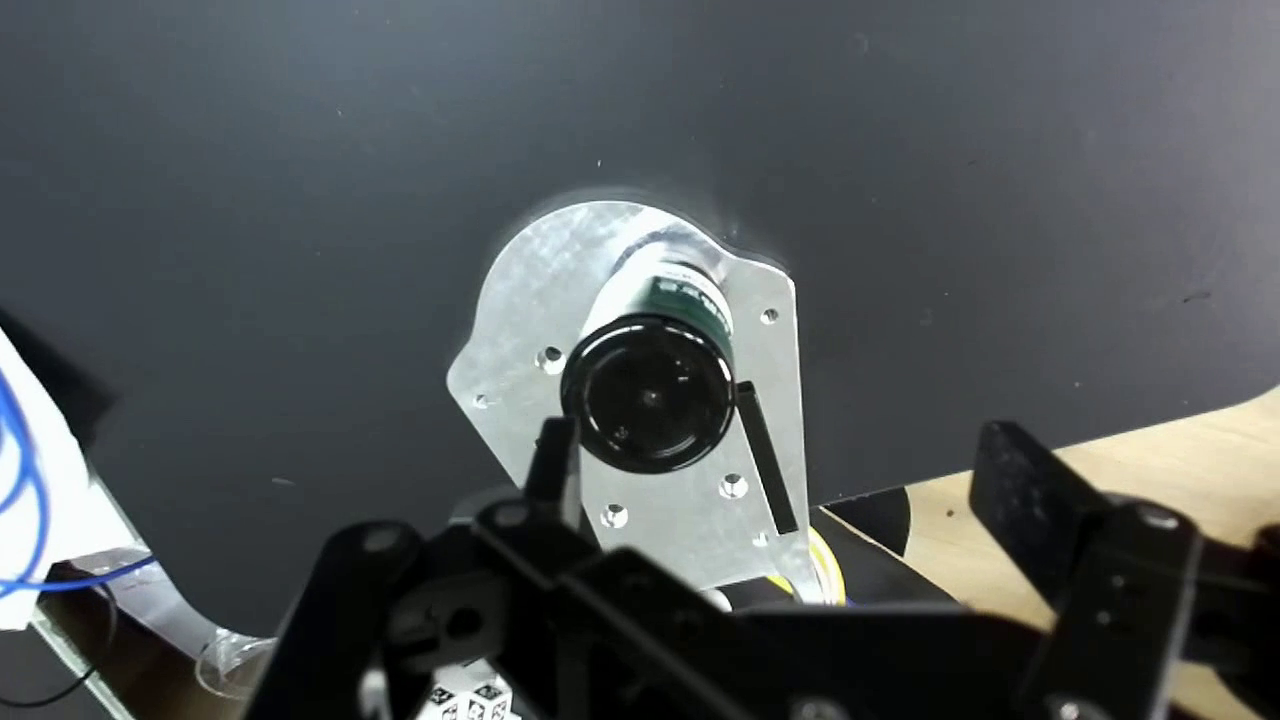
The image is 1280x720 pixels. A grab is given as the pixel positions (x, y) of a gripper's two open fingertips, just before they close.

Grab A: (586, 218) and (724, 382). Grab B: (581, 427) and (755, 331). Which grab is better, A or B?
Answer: B

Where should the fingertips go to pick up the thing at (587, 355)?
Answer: [[544, 352], [761, 381]]

